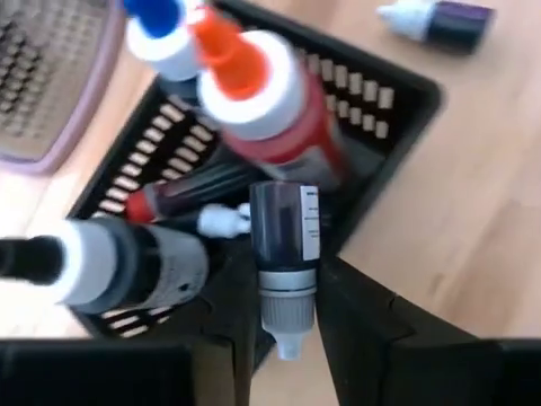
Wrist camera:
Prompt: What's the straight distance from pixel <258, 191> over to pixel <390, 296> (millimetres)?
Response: around 42 millimeters

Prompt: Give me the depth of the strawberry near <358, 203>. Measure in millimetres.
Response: no strawberry in this image

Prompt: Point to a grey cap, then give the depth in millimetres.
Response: <289, 308>, 95 millimeters

